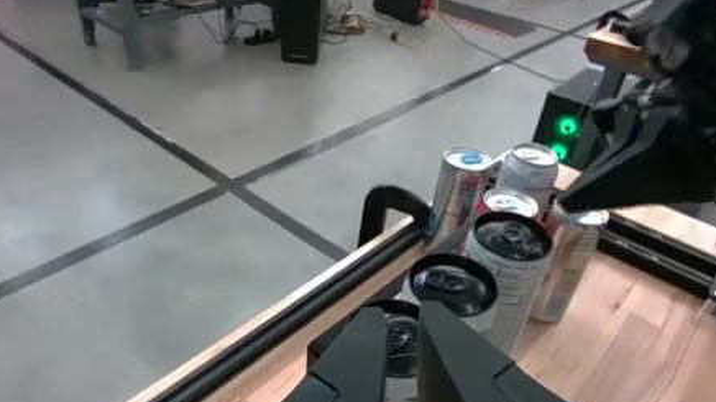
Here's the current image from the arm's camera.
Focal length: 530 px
- What's the camera's distance to point <188, 56> in feet? Just the number.
= 11.6
- What's the camera's distance to point <199, 194> in feet? Just the number.
= 7.3
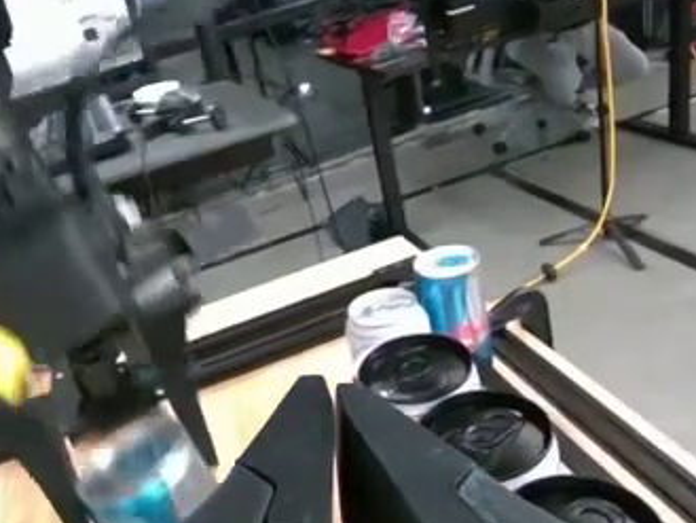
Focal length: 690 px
- What's the camera's distance to point <536, 30> in feet? Just the number.
= 8.1
- What's the camera's distance to point <373, 286> in feet? Just the number.
= 2.7
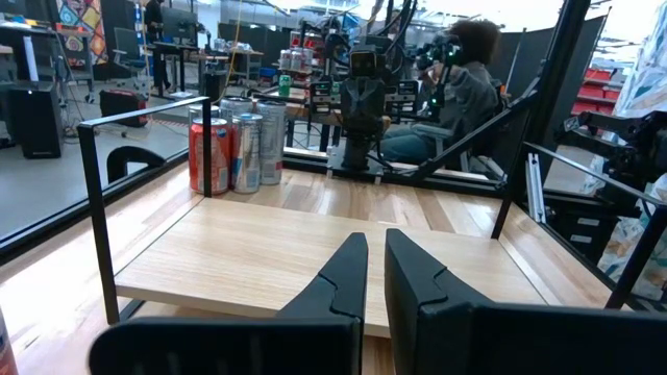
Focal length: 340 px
- What's the camera's distance to point <482, 269> in feet? Just the number.
= 1.2
- What's the camera's distance to point <98, 21> in feet? Just the number.
= 13.2
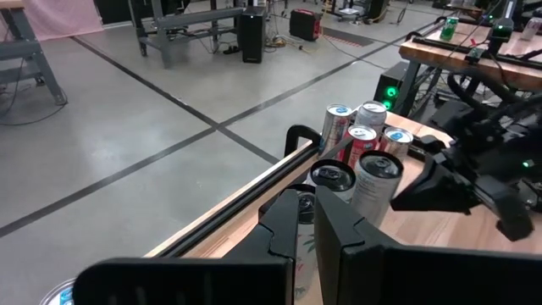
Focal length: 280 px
- What's the camera's distance to point <207, 53> in feet? Just the number.
= 12.3
- What's the camera's distance to point <113, 43> in feet? Just the number.
= 12.6
